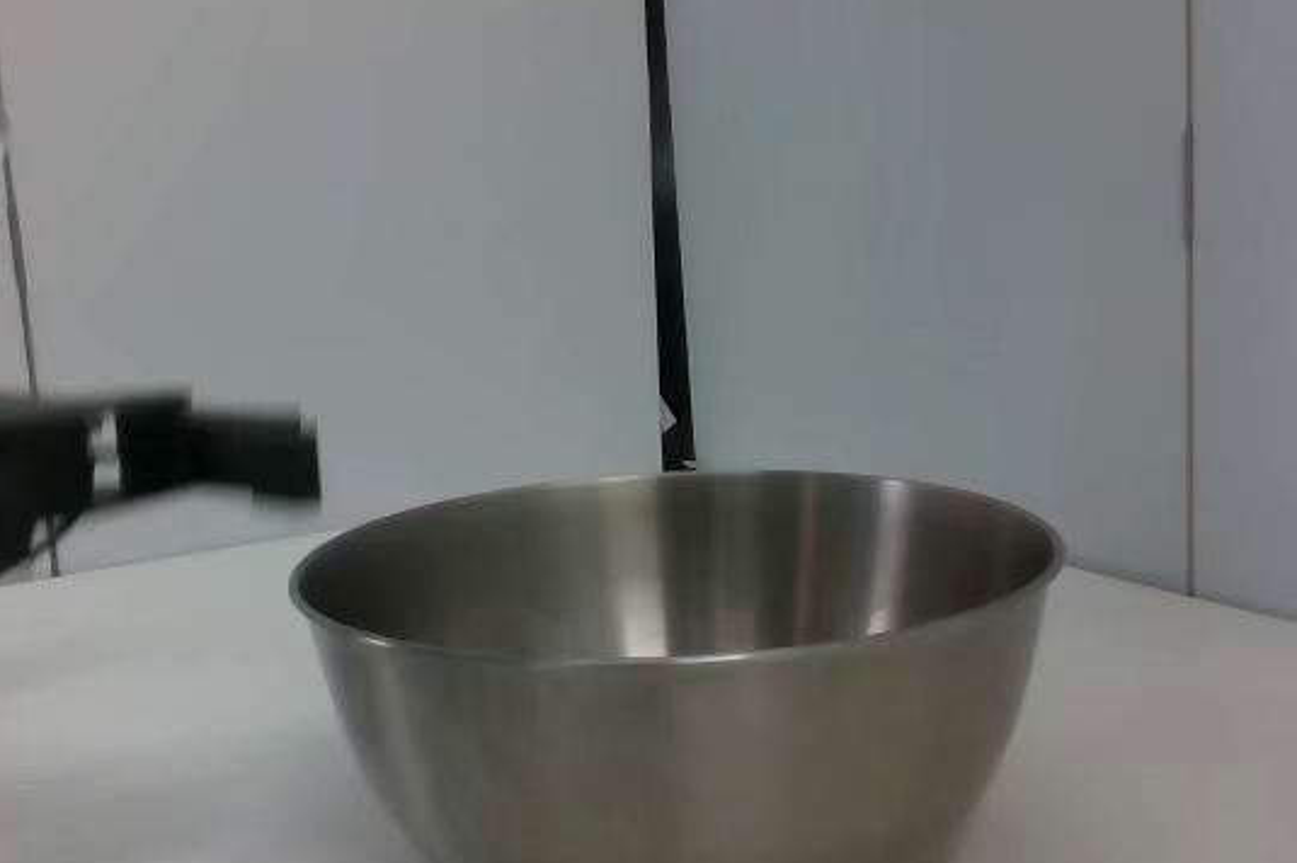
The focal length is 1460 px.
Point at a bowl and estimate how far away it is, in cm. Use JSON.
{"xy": [658, 704], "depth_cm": 33.0}
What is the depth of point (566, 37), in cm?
93.1
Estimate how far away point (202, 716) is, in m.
0.58
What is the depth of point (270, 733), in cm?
56.2
